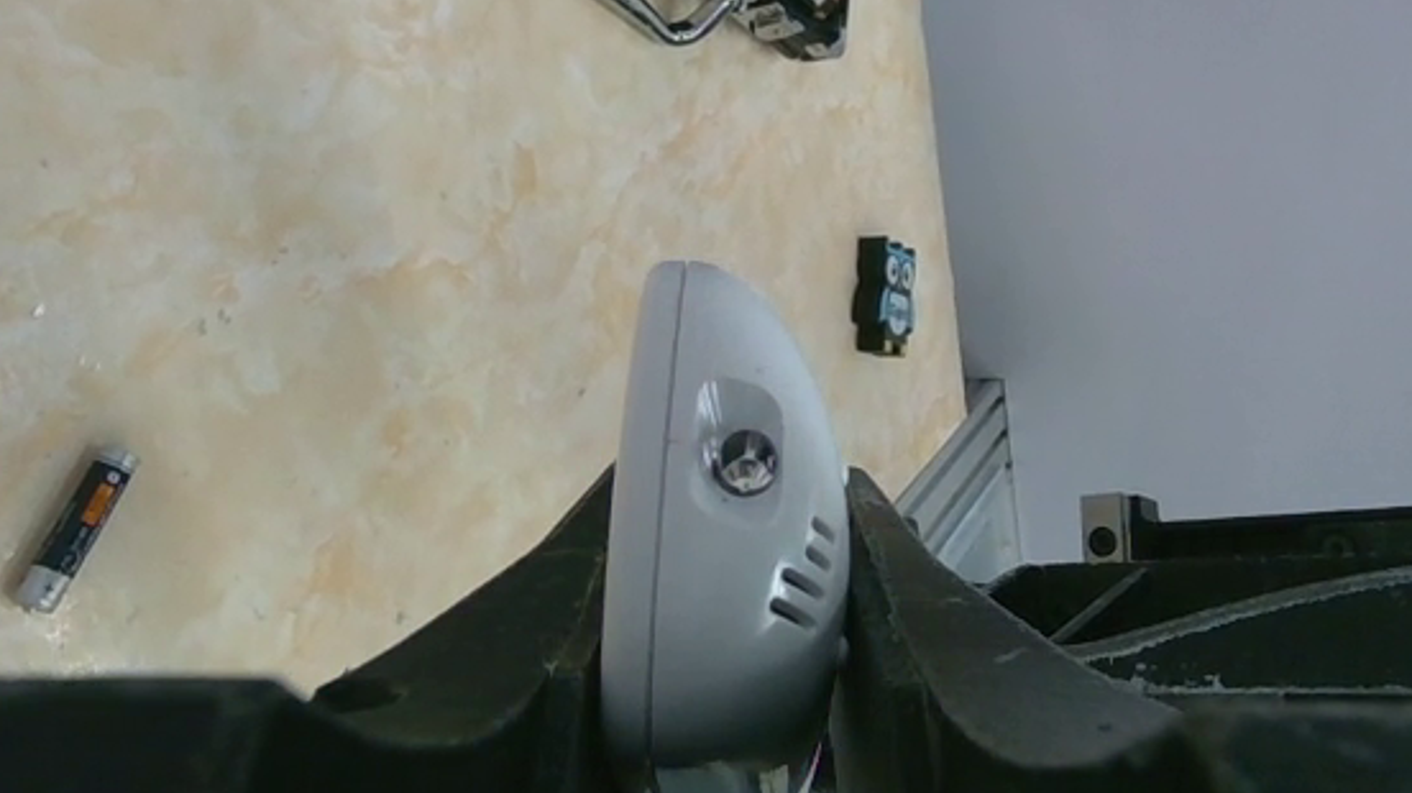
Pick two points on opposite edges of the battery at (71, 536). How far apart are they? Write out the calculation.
Real span ~ 4.3 cm
Opposite edges: (30, 611), (120, 450)
Apparent span = sqrt((120 - 30)**2 + (611 - 450)**2) = 184 px
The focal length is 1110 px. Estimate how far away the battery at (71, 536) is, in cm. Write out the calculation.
Distance = focal length * real span / apparent span = 1110 * 4.3 / 184 = 25.9 cm
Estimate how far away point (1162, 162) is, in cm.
75.4
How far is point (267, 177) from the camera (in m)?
0.325
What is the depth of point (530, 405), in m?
0.426
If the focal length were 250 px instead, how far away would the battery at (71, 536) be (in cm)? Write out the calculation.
Distance = focal length * real span / apparent span = 250 * 4.3 / 184 = 5.8 cm
